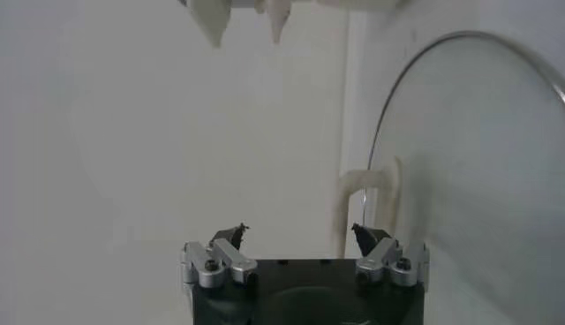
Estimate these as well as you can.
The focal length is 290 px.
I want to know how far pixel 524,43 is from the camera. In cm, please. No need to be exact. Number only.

14

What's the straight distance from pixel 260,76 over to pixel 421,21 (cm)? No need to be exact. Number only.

33

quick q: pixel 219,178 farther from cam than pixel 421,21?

yes

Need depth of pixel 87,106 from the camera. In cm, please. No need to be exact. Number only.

49

